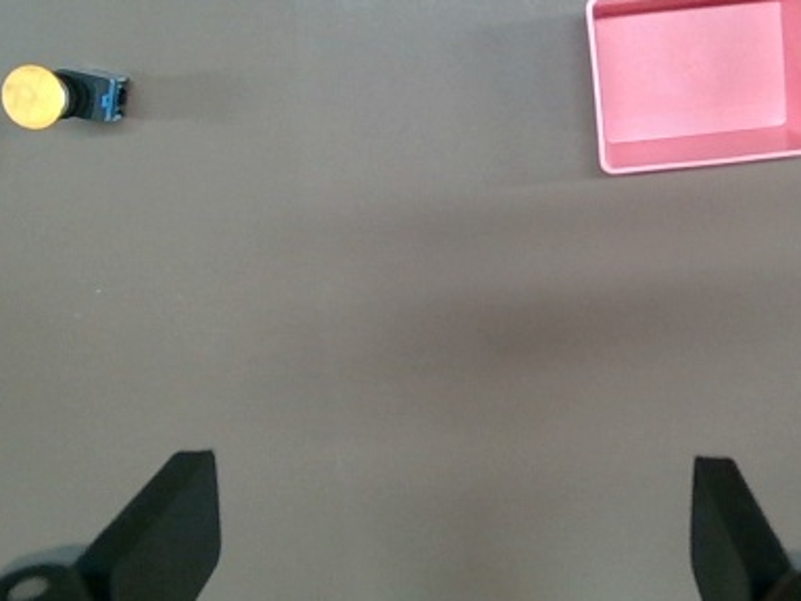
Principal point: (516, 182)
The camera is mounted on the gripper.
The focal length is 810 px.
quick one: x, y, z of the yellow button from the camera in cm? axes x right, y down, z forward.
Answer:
(-29.4, -5.3, 49.1)
